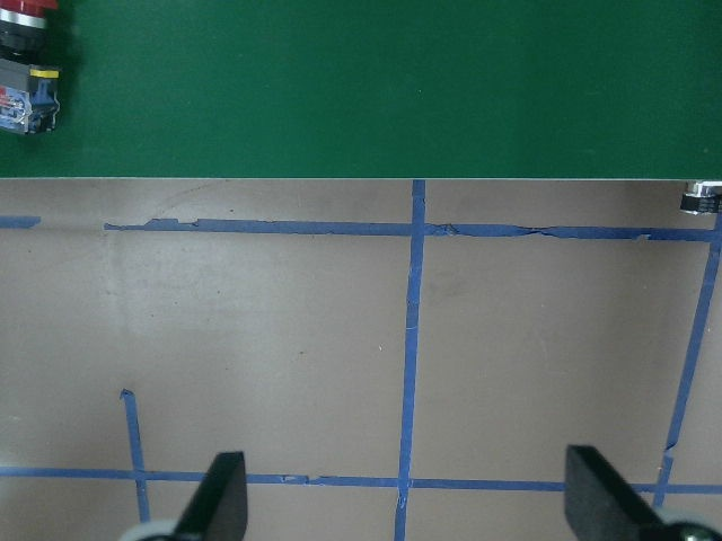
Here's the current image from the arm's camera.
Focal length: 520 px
Which one is more distant from the lens: the point at x=234, y=98 or the point at x=316, y=435? The point at x=316, y=435
Checking: how far is the point at x=705, y=179 from my camera right now, in cm? About 32.5cm
Checking: how far is the point at x=187, y=306 from the point at x=316, y=435, in cm? About 16.1cm
Could you work out the distance between the point at x=705, y=179 and the point at x=579, y=366, in cm? About 18.6cm
I'd like to know the distance between the point at x=234, y=98 and the point at x=379, y=371. (Unit: cm) About 25.0cm
How far away from the viewer does the point at x=378, y=348 sit, in cm? About 44.5cm
What's the depth of the point at x=187, y=306 in this frame, in cm? About 43.7cm
distance camera the point at x=379, y=371
(Unit: cm) About 45.1cm
